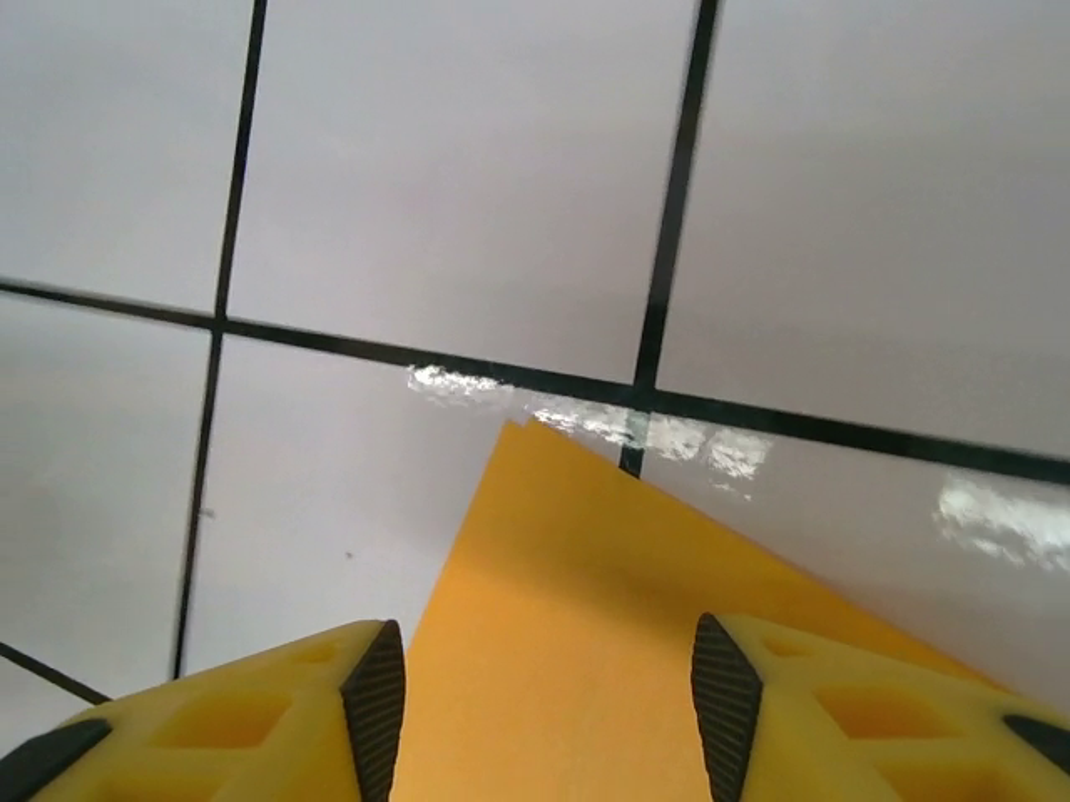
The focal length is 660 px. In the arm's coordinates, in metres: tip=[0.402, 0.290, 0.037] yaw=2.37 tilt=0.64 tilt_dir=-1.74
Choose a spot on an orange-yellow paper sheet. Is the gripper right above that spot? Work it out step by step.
Orange-yellow paper sheet: pixel (552, 650)
Where the gripper would land: (601, 610)
Gap right in the image ~ -0.010 m
Gap up in the image ~ -0.008 m
Image right, in the arm's axes = (cos(yaw), sin(yaw)) = (cos(2.37), sin(2.37)) = (-0.717, 0.697)
Image up, in the arm's axes = (-sin(yaw), cos(yaw)) = (-0.697, -0.717)
Move = gap right * image right + gap up * image up = -0.010 * (-0.717, 0.697) + (-0.008) * (-0.697, -0.717) = (0.013, -0.001) m
Goal = tip + move = (0.402, 0.290) + (0.013, -0.001) = (0.415, 0.289) m
Distance to move = sqrt(0.013**2 + (-0.001)**2) = 0.013 m
Lined up (within 0.02 m)? 0.013 < 0.02, so yes
